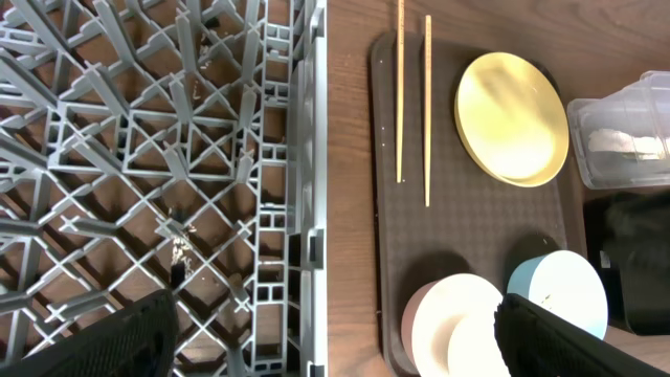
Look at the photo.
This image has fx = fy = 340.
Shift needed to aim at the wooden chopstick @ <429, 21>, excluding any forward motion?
0.117 m right / 0.074 m up.
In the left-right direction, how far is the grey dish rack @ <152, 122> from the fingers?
0.171 m left.
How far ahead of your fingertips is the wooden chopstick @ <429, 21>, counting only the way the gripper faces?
0.411 m.
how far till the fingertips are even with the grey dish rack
0.236 m.
